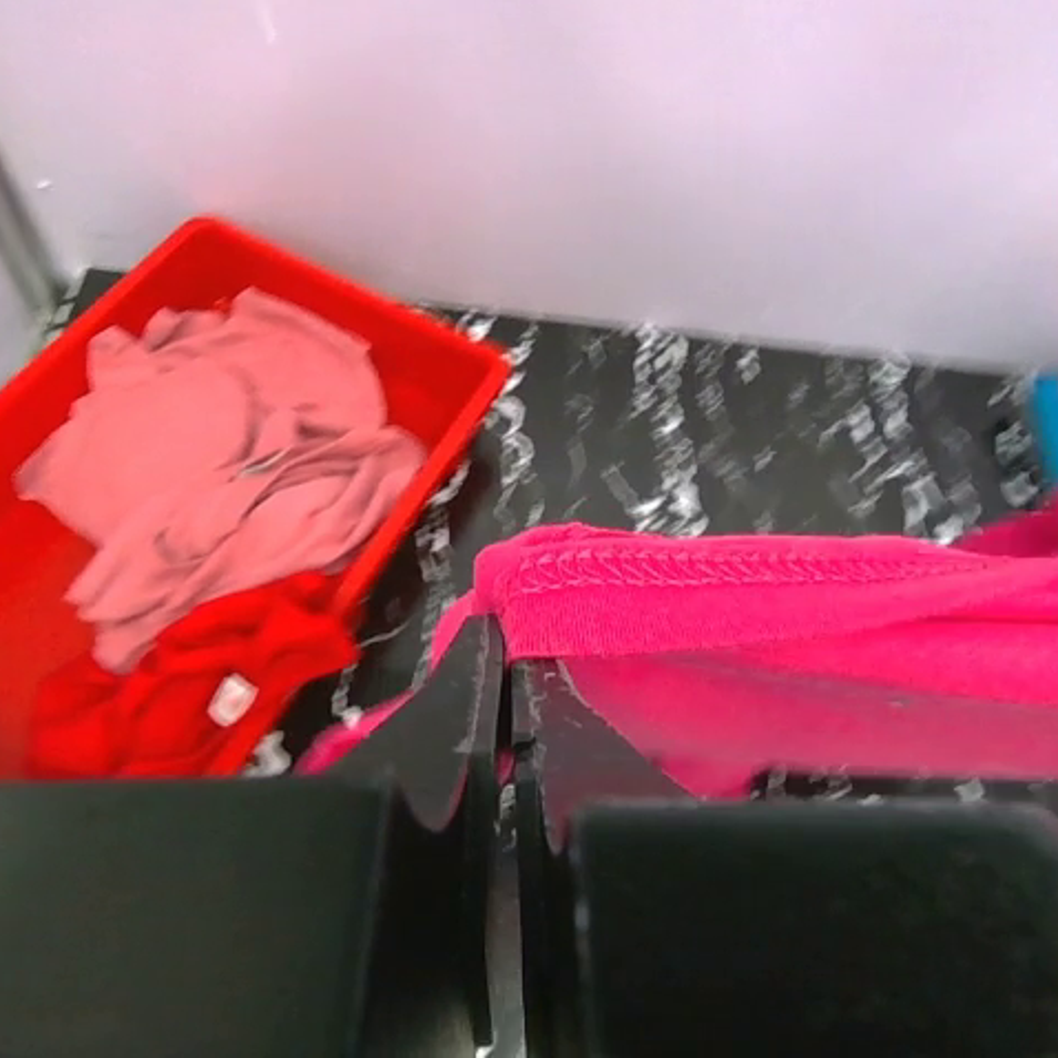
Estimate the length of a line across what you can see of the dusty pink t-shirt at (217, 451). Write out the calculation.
True size ≈ 25.2 cm
Opposite edges: (68, 527), (374, 372)
Apparent size = √((374 - 68)² + (527 - 372)²) = 343 px
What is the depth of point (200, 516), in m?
0.542
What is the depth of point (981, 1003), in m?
0.029
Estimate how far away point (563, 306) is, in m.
0.764
